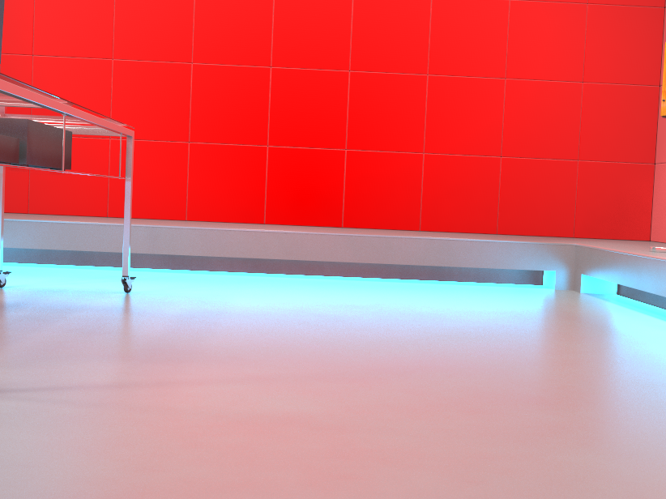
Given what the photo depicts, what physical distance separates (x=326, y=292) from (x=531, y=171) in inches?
77.3

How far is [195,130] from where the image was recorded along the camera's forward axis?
178 inches

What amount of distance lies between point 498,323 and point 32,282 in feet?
6.65

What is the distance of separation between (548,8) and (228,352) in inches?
141

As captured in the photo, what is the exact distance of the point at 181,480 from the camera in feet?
3.56

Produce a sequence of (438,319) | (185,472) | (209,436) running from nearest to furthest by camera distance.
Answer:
(185,472) < (209,436) < (438,319)

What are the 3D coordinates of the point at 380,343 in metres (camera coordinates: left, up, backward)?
(-0.14, -0.29, -2.19)

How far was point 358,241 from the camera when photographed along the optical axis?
3.82 m

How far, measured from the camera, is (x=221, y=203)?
4.57 meters

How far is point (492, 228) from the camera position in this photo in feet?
15.2

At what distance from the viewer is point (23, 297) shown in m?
2.75

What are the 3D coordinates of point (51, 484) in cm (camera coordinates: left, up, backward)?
(41, -34, -105)

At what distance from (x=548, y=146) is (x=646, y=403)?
10.5ft

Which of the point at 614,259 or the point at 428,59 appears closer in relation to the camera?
the point at 614,259

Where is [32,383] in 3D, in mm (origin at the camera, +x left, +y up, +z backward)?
(656, -293, -1568)

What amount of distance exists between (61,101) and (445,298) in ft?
6.25

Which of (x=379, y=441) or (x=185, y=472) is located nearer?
(x=185, y=472)

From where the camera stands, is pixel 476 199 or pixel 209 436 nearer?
pixel 209 436

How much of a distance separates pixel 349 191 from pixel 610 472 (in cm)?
348

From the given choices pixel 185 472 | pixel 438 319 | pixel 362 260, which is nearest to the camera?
pixel 185 472

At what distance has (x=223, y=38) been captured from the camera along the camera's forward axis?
4.49 metres

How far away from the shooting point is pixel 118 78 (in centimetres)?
449

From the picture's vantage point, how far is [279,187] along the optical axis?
457 cm
